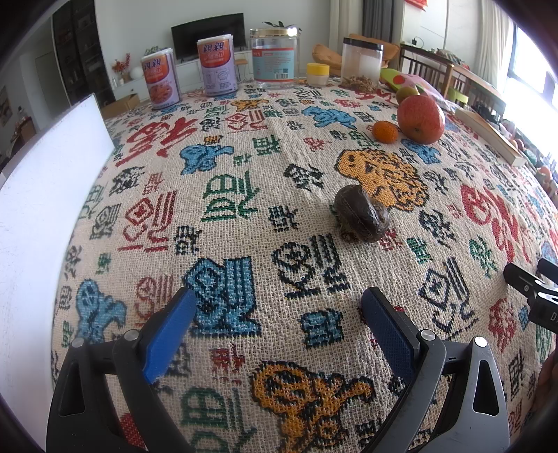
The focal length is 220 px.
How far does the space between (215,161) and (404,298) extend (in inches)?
7.57

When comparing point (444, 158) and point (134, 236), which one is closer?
point (134, 236)

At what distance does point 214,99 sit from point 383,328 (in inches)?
15.37

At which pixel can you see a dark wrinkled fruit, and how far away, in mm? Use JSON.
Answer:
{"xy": [361, 219], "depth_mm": 115}

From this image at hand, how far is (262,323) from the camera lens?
4.17 inches

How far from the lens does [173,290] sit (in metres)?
0.117

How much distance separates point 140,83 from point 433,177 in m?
2.999

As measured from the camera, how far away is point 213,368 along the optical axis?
9.1 cm

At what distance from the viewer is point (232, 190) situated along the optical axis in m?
0.168

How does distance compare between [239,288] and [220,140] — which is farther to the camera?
[220,140]

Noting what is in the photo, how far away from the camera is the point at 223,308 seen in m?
0.111

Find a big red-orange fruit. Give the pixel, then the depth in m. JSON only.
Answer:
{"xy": [421, 119], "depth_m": 0.186}

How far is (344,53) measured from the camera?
30.9 cm

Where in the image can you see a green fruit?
(406,93)

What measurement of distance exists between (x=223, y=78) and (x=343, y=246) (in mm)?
355

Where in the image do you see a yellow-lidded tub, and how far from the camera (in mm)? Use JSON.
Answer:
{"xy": [317, 74], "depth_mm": 332}

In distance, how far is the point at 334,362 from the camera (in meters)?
0.091

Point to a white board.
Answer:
[38,209]

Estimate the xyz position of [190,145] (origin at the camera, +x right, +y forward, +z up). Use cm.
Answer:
(-9.8, 21.9, 9.8)

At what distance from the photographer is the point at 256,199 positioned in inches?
6.34

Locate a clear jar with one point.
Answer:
[276, 56]

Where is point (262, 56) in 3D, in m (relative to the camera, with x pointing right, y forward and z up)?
(-0.024, 0.286, 0.305)

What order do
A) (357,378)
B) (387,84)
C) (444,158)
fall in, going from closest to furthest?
(357,378) → (444,158) → (387,84)
